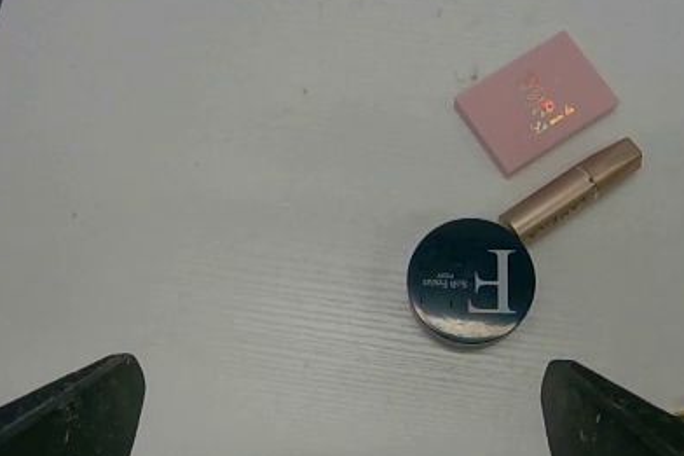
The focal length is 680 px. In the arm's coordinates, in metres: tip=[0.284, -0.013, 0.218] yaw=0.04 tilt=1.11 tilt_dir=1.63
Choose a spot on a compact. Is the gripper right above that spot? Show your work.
Compact: at (471, 275)
Spot straight below the gripper: (370, 415)
Error right in the picture ≈ 0.050 m
Error up in the picture ≈ 0.066 m
Picture right, in the arm's axes = (cos(yaw), sin(yaw)) = (cos(0.04), sin(0.04)) = (0.999, 0.040)
Picture up, in the arm's axes = (-sin(yaw), cos(yaw)) = (-0.040, 0.999)
Move = error right × picture right + error up × picture up = 0.050 × (0.999, 0.040) + 0.066 × (-0.040, 0.999) = (0.047, 0.068) m
Target = tip + move = (0.284, -0.013) + (0.047, 0.068) = (0.331, 0.055) m
Length of the move = √(0.047² + 0.068²) = 0.083 m
Lined up (within 0.02 m)? 0.083 ≥ 0.02, so no
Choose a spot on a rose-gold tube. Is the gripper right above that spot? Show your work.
Rose-gold tube: at (585, 182)
Spot straight below the gripper: (370, 415)
Error right in the picture ≈ 0.110 m
Error up in the picture ≈ 0.116 m
Picture right, in the arm's axes = (cos(yaw), sin(yaw)) = (cos(0.04), sin(0.04)) = (0.999, 0.040)
Picture up, in the arm's axes = (-sin(yaw), cos(yaw)) = (-0.040, 0.999)
Move = error right × picture right + error up × picture up = 0.110 × (0.999, 0.040) + 0.116 × (-0.040, 0.999) = (0.105, 0.120) m
Target = tip + move = (0.284, -0.013) + (0.105, 0.120) = (0.389, 0.107) m
Length of the move = √(0.105² + 0.120²) = 0.159 m
Lined up (within 0.02 m)? 0.159 ≥ 0.02, so no
